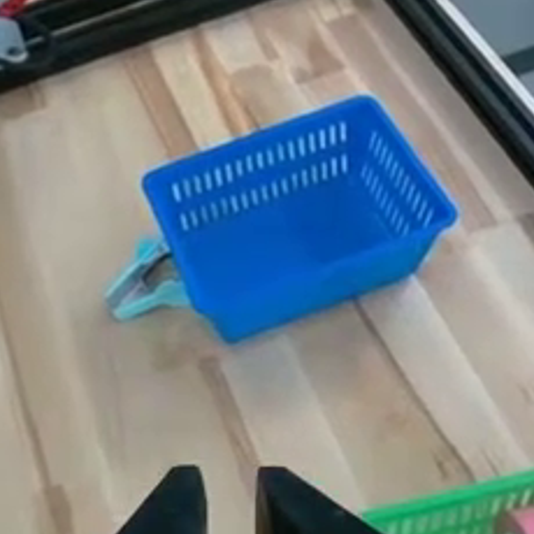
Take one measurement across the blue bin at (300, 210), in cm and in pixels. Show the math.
Real size ≈ 11.9 cm
Opposite edges: (271, 127), (339, 301)
Size in pixels = √((339 − 271)² + (301 − 127)²) = 187 px
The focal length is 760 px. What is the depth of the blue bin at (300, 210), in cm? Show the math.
Depth = focal length × real size / size in pixels = 760 × 11.9 / 187 = 48.4 cm
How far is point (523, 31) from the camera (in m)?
1.809
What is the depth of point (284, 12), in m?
0.607
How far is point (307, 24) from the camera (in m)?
0.595
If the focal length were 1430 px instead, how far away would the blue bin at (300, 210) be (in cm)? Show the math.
Depth = focal length × real size / size in pixels = 1430 × 11.9 / 187 = 91.0 cm
